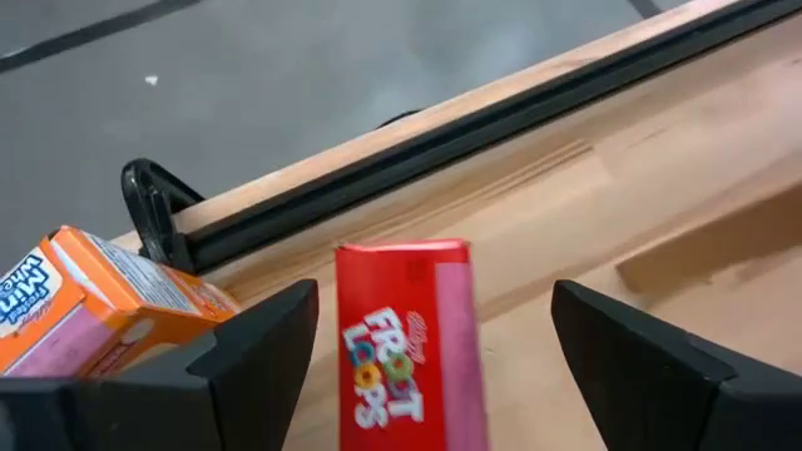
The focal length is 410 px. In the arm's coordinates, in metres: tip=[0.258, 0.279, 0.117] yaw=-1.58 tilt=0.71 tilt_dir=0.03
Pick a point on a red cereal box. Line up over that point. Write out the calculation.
Red cereal box: pixel (407, 345)
Where the gripper would land: (441, 299)
Error right in the picture ~ -0.009 m
Error up in the picture ~ -0.012 m
Picture right, in the arm's axes = (cos(yaw), sin(yaw)) = (cos(-1.58), sin(-1.58)) = (-0.009, -1.000)
Picture up, in the arm's axes = (-sin(yaw), cos(yaw)) = (1.000, -0.009)
Move = error right * picture right + error up * picture up = -0.009 * (-0.009, -1.000) + (-0.012) * (1.000, -0.009) = (-0.012, 0.009) m
Goal = tip + move = (0.258, 0.279) + (-0.012, 0.009) = (0.246, 0.288) m
Length of the move = sqrt((-0.012)**2 + 0.009**2) = 0.015 m
Lined up before the move (within 0.02 m)? 0.015 < 0.02, so yes
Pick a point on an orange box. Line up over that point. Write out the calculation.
Orange box: pixel (94, 307)
Where the gripper would land: (441, 299)
Error right in the picture ~ -0.097 m
Error up in the picture ~ -0.002 m
Picture right, in the arm's axes = (cos(yaw), sin(yaw)) = (cos(-1.58), sin(-1.58)) = (-0.009, -1.000)
Picture up, in the arm's axes = (-sin(yaw), cos(yaw)) = (1.000, -0.009)
Move = error right * picture right + error up * picture up = -0.097 * (-0.009, -1.000) + (-0.002) * (1.000, -0.009) = (-0.001, 0.097) m
Goal = tip + move = (0.258, 0.279) + (-0.001, 0.097) = (0.257, 0.376) m
Length of the move = sqrt((-0.001)**2 + 0.097**2) = 0.097 m
Lined up before the move (within 0.02 m)? 0.097 >= 0.02, so no
